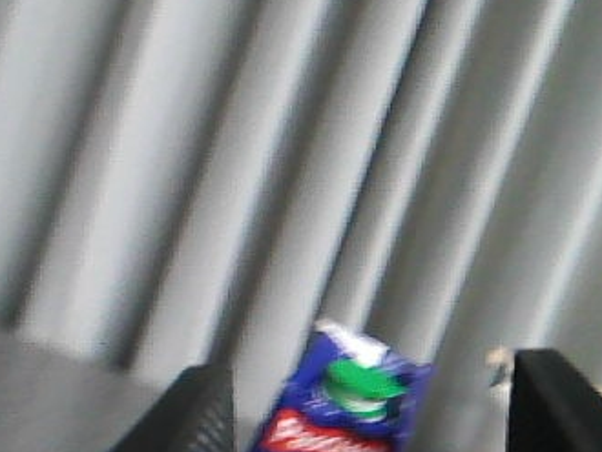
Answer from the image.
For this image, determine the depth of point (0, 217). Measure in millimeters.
850mm
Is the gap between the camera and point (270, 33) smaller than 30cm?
nope
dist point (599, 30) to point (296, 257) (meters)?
0.338m
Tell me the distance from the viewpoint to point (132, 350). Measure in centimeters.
88.2cm
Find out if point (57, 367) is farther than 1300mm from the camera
nope
